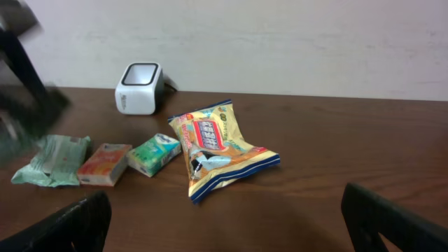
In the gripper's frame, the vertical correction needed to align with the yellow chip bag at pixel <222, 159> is 0.092 m down.
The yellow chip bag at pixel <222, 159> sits 0.200 m from the gripper's fingertips.
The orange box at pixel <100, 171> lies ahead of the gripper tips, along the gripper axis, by 0.187 m.
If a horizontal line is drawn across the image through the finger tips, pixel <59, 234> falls below it.
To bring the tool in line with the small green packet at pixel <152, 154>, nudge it left.
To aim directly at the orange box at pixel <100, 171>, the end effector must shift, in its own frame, down.
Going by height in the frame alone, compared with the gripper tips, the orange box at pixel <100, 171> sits higher.
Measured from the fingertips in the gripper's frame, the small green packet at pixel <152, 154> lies 0.105 m left, 0.110 m down and 0.219 m forward.
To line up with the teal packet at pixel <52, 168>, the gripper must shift left.
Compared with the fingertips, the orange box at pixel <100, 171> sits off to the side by 0.171 m left.
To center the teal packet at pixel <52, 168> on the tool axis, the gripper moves 0.237 m left and 0.113 m down.
